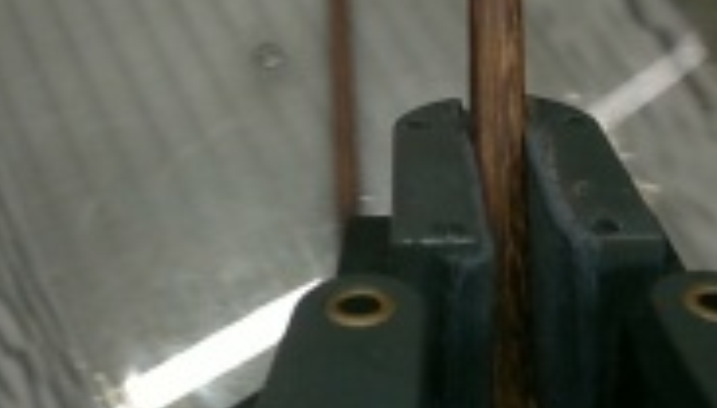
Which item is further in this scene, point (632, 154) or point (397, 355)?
point (632, 154)

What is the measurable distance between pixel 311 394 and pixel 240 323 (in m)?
0.15

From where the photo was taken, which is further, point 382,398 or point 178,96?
point 178,96

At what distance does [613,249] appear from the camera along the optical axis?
2.93 inches

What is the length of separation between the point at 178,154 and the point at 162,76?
0.94 inches

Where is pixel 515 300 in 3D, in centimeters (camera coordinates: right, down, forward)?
(1.7, 1.0, 9.0)

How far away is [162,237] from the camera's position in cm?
21.8

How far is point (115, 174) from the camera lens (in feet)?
0.73

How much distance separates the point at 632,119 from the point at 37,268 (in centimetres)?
15.9

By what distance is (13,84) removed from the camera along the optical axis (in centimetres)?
23.2

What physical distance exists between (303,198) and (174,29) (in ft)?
0.21

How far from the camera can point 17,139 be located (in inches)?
8.94

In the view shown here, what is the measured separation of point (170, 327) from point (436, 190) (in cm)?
13.8

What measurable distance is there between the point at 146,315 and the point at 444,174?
0.457ft

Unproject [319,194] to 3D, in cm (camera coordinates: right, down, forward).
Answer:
(-1.0, -0.3, 22.2)

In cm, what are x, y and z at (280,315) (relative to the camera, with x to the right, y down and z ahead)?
(-1.8, 2.6, 21.2)

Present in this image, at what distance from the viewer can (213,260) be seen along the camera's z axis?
0.22 metres

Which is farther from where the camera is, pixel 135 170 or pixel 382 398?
pixel 135 170

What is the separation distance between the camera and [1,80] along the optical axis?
0.764 ft

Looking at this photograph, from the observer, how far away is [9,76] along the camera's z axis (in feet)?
0.77

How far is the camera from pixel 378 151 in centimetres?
22.6
